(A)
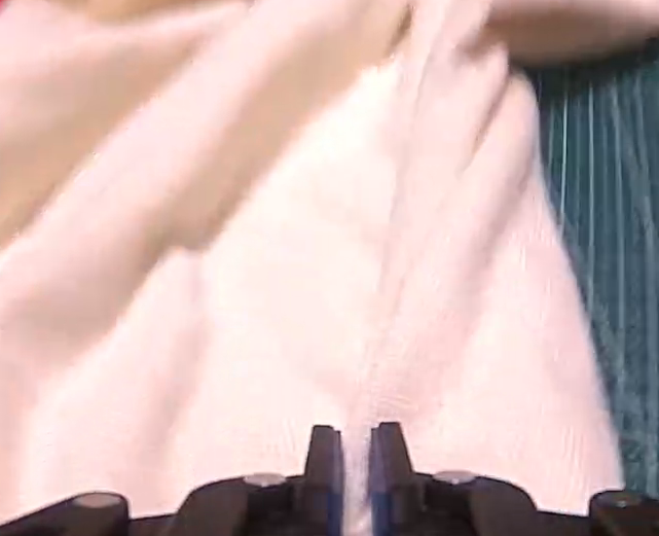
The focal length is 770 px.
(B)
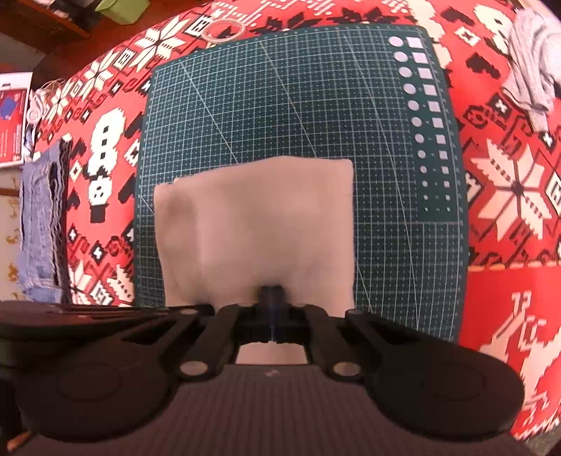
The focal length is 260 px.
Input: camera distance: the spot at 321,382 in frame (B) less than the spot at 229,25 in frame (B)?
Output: Yes.
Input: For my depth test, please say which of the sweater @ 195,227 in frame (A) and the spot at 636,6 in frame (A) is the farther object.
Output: spot at 636,6 in frame (A)
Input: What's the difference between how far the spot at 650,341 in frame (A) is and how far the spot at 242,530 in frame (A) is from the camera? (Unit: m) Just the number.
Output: 0.126
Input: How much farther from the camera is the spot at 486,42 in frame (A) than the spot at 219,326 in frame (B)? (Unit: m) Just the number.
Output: 0.190
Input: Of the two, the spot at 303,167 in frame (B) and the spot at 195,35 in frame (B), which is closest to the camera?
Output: spot at 303,167 in frame (B)
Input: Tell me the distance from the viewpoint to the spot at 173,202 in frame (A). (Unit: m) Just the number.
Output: 0.198
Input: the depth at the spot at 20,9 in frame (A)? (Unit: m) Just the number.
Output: 0.242
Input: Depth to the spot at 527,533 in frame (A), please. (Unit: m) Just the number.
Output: 0.080
